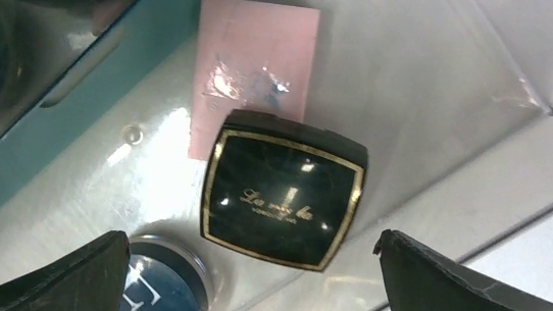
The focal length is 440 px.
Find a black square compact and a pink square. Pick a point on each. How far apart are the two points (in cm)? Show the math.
Black square compact: pixel (283, 190), depth ≈ 18.6 cm
Pink square: pixel (255, 70), depth ≈ 19.5 cm
Gap across the image ≈ 5.4 cm
Depth gap = 19.5 - 18.6 = 0.9 cm
Total distance = √(gap across the image² + depth gap²) = √(5.4² + 0.9²) = 5.5 cm
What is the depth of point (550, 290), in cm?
21.1
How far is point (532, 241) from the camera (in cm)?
20.8
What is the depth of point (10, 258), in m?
0.26
